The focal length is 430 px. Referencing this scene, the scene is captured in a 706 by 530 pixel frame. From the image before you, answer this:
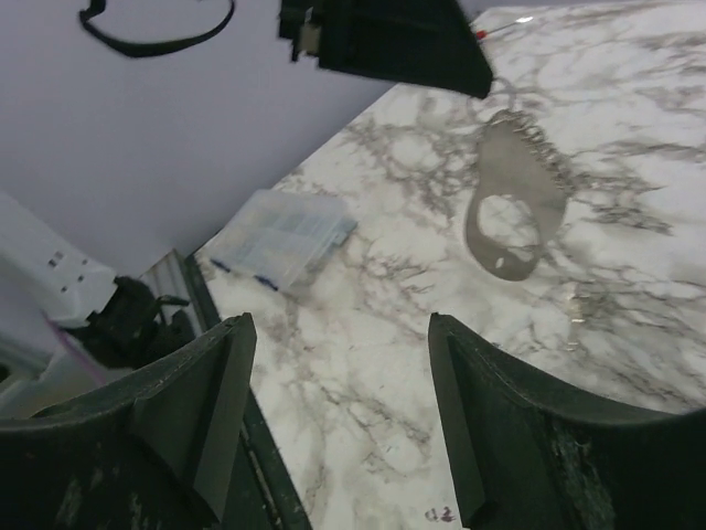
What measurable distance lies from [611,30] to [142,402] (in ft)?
2.328

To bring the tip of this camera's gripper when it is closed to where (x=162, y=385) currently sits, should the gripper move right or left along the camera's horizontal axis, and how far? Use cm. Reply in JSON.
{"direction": "left", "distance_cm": 3.3}

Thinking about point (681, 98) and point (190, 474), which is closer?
point (190, 474)

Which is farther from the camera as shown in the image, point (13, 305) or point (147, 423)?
point (13, 305)

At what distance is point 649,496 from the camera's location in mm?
42

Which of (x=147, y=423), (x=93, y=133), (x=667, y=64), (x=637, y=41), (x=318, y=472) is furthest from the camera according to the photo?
(x=93, y=133)

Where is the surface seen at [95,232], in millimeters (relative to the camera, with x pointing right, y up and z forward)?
(-434, 59, 712)

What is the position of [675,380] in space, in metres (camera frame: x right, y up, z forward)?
(0.214, -0.075, 0.287)

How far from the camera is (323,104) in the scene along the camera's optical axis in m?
0.796

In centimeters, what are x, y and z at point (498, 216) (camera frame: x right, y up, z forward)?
(15.0, 5.4, 45.7)

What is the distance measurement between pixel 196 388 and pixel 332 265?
445 millimetres

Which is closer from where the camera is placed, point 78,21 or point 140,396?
point 140,396

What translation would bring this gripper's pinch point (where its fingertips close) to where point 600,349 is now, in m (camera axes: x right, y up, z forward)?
(0.190, -0.042, 0.173)

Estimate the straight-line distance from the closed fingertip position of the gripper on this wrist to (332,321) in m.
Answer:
0.332

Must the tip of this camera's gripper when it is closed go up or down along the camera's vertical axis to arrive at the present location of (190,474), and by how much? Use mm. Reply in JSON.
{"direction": "down", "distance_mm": 25}

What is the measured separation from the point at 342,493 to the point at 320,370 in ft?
0.407

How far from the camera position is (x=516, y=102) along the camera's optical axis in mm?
570

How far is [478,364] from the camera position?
94mm

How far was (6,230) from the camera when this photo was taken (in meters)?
0.373

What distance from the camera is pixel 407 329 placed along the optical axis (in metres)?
0.422

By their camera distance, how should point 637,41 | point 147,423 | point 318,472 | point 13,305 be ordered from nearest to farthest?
point 147,423 → point 318,472 → point 637,41 → point 13,305

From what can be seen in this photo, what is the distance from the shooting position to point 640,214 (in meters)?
0.377

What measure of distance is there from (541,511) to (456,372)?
4.6 centimetres

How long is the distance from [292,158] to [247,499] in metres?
0.594

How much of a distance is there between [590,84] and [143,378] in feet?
1.959

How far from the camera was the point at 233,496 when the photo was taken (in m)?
0.399

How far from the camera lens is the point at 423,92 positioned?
2.338 feet
